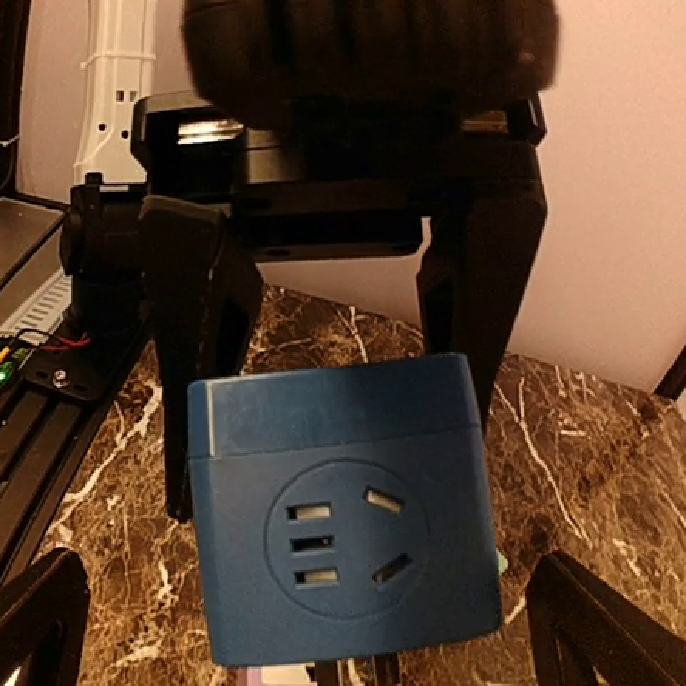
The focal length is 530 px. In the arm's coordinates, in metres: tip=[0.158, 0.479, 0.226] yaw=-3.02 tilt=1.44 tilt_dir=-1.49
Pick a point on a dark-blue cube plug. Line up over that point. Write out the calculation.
Dark-blue cube plug: at (342, 502)
Where the gripper would land: (310, 588)
Gap right in the picture ≈ 0.001 m
Gap up in the picture ≈ 0.010 m
Picture right, in the arm's axes = (cos(yaw), sin(yaw)) = (cos(-3.02), sin(-3.02)) = (-0.993, -0.121)
Picture up, in the arm's axes = (-sin(yaw), cos(yaw)) = (0.121, -0.993)
Move = gap right × picture right + gap up × picture up = 0.001 × (-0.993, -0.121) + 0.010 × (0.121, -0.993) = (0.000, -0.010) m
New position = tip + move = (0.158, 0.479) + (0.000, -0.010) = (0.158, 0.469) m
Length of the move = √(0.000² + (-0.010)²) = 0.010 m
Already lined up (within 0.02 m)? 0.010 < 0.02, so yes
